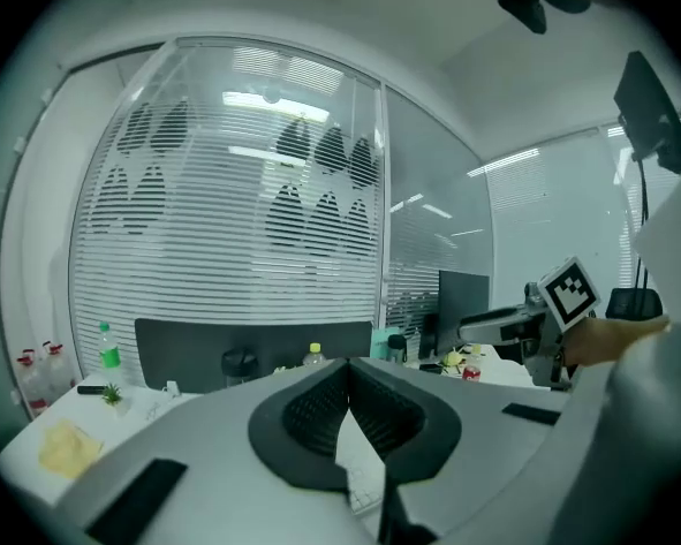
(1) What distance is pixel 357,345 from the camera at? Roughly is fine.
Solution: 61 centimetres
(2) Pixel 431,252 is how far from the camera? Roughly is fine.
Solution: 87 centimetres
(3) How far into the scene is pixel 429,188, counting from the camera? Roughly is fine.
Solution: 87 centimetres
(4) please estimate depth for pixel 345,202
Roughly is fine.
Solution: 69 centimetres
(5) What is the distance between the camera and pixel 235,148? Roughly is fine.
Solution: 50 centimetres
